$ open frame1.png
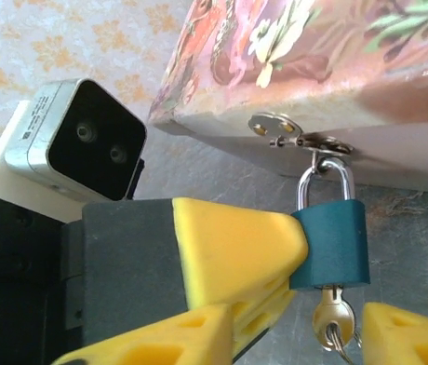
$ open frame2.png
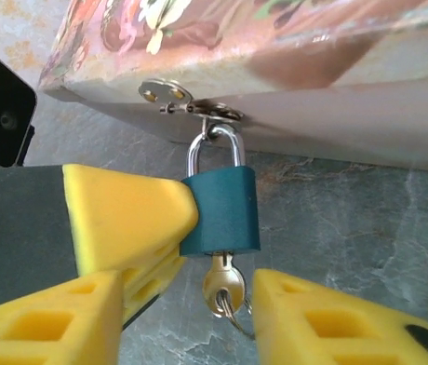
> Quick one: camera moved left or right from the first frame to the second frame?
right
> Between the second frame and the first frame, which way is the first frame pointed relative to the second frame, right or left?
left
